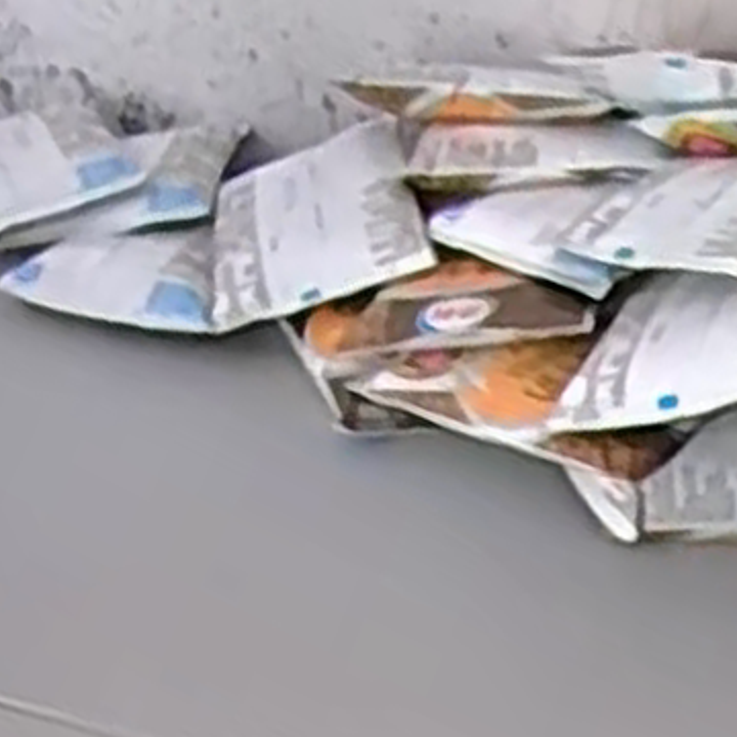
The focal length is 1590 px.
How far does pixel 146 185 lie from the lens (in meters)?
0.72

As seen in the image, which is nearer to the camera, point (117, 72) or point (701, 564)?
point (701, 564)

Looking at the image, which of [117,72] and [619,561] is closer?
[619,561]

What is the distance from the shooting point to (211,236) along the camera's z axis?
70.5cm

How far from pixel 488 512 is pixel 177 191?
0.727 ft

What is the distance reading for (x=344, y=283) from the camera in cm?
65.7

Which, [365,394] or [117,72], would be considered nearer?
[365,394]

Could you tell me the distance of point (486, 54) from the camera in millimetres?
768

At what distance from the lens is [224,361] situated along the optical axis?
2.191 feet

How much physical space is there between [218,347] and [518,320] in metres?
0.14

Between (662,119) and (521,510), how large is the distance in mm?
173

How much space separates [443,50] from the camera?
77.0 cm

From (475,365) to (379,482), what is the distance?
60 millimetres

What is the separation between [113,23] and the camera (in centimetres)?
81.1

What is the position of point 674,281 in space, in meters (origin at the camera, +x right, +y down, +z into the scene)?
(0.112, -0.032, 0.584)

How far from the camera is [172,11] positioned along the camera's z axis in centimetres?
79.7

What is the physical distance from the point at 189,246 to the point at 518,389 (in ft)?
0.61

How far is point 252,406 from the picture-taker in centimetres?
64.7

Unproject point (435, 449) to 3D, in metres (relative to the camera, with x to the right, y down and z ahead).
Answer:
(0.026, 0.032, 0.627)

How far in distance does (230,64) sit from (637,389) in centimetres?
34.1

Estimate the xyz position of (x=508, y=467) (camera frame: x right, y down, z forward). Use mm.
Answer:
(55, 39, 620)
